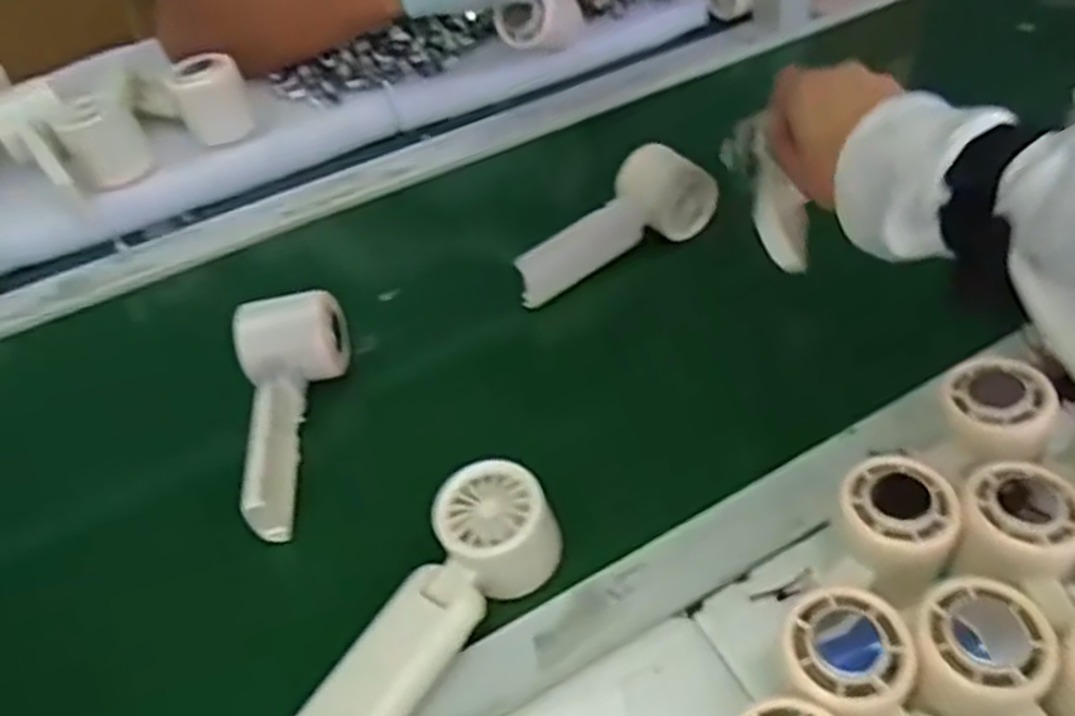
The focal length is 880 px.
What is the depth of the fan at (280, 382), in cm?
52.4
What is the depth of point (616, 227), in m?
0.608
